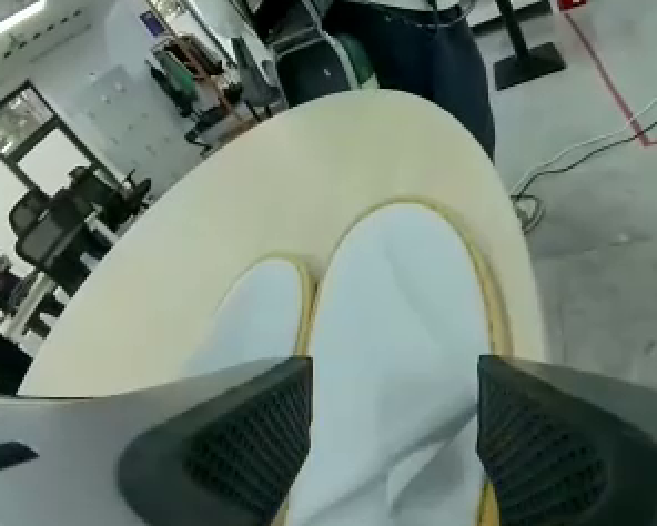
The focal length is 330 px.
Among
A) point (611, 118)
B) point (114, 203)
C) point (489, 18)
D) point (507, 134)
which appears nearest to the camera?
point (611, 118)

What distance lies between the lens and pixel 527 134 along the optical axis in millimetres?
1248

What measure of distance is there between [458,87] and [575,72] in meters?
1.30

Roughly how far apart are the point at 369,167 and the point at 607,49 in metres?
1.94

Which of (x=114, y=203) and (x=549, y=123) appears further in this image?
(x=114, y=203)

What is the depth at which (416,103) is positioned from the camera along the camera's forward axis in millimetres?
321

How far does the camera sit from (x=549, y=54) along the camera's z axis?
4.607 feet

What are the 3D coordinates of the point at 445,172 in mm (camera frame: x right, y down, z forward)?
(86, -66, 232)

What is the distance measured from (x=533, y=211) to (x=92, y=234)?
2.64m

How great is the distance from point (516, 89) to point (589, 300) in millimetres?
1285

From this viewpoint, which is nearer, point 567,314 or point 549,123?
point 567,314

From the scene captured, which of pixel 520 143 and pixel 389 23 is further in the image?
pixel 520 143

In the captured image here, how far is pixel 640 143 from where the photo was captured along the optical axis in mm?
846

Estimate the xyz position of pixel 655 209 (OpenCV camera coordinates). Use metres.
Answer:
(0.979, -0.115, 0.724)

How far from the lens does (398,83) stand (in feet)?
2.00

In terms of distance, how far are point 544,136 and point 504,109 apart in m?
0.36

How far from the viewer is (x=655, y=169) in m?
0.77

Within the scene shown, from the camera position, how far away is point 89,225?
7.138ft

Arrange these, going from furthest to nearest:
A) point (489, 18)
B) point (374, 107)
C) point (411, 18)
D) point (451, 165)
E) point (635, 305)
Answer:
point (489, 18) → point (635, 305) → point (411, 18) → point (374, 107) → point (451, 165)

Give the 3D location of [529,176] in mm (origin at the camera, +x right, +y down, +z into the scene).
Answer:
(779, -317, 1129)

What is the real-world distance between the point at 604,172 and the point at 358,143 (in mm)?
1105

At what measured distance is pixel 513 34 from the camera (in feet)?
4.63

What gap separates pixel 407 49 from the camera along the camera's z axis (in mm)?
560
